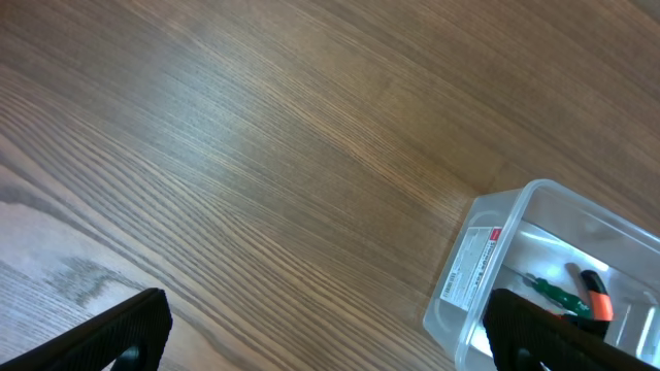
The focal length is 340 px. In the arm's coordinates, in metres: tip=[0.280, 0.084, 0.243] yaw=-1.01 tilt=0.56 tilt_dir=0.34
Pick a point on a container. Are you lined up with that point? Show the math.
Container: pixel (537, 231)
Spot straight below the gripper: (296, 240)
Error right in the picture ≈ 0.278 m
Error up in the picture ≈ 0.008 m
Picture right, in the arm's axes = (cos(yaw), sin(yaw)) = (cos(-1.01), sin(-1.01)) = (0.532, -0.847)
Picture up, in the arm's axes = (-sin(yaw), cos(yaw)) = (0.847, 0.532)
Move = error right × picture right + error up × picture up = 0.278 × (0.532, -0.847) + 0.008 × (0.847, 0.532) = (0.155, -0.231) m
Goal = tip + move = (0.280, 0.084) + (0.155, -0.231) = (0.435, -0.147) m
Length of the move = √(0.155² + (-0.231)²) = 0.278 m
Lined up (within 0.02 m)? 0.278 ≥ 0.02, so no
